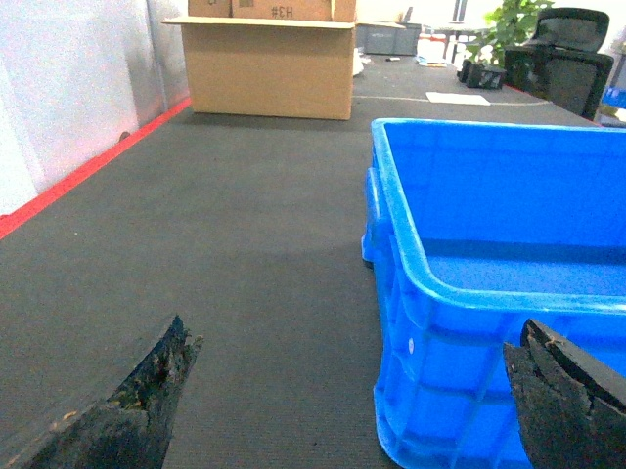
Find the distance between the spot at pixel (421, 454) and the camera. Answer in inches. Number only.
11.1
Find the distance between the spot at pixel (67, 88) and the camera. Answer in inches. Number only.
29.4
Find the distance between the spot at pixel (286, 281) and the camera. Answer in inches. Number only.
18.7
